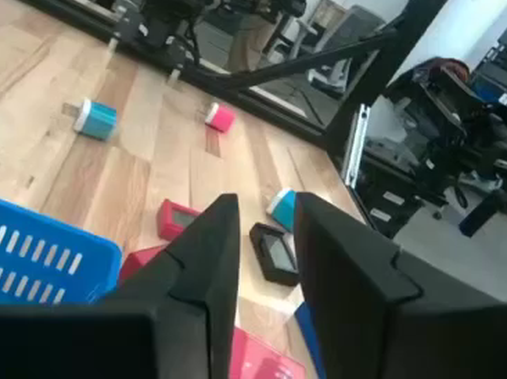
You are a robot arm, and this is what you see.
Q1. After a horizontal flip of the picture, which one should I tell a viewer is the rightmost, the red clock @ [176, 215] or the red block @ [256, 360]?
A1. The red clock

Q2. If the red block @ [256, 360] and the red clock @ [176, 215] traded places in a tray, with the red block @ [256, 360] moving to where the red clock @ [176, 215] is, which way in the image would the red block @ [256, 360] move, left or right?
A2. Left

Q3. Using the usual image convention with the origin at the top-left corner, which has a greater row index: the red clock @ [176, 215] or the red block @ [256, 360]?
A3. The red block

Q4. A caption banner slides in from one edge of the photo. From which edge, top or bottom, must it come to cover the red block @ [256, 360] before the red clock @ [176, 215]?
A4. Bottom

